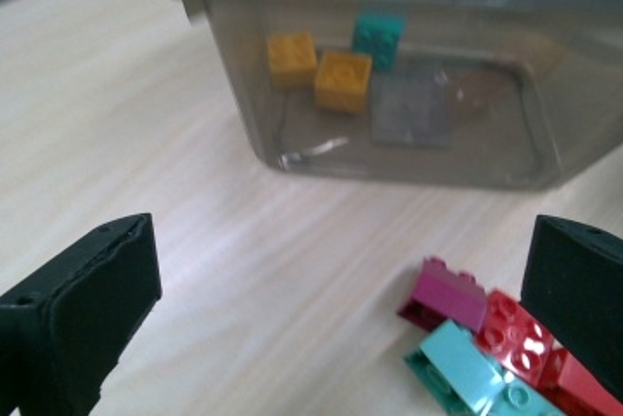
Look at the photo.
> If the orange brick at pixel (291, 54) were pushed straight toward the magenta brick at pixel (447, 297), which way would it move from the camera's view, left or right?
Right
> If a vertical line swept across the image from right to left, which would it hit last: the magenta brick at pixel (447, 297) or the orange brick at pixel (291, 54)?
The orange brick
